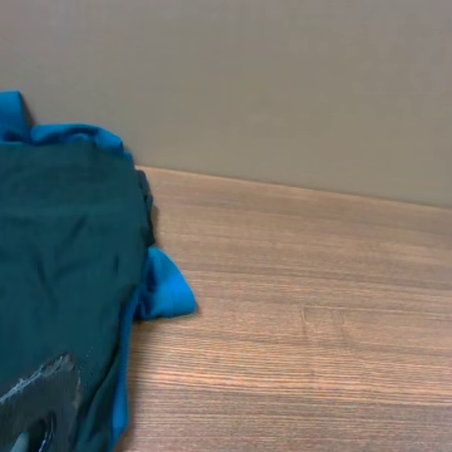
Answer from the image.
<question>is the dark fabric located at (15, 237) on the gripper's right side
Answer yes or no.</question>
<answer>No</answer>
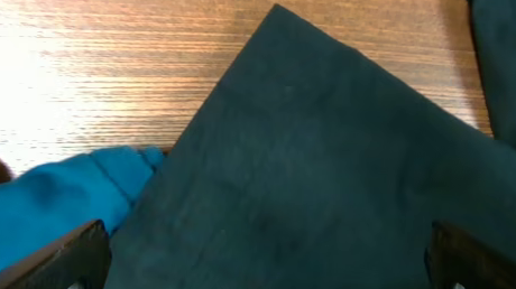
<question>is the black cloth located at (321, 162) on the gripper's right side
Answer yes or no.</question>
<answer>Yes</answer>
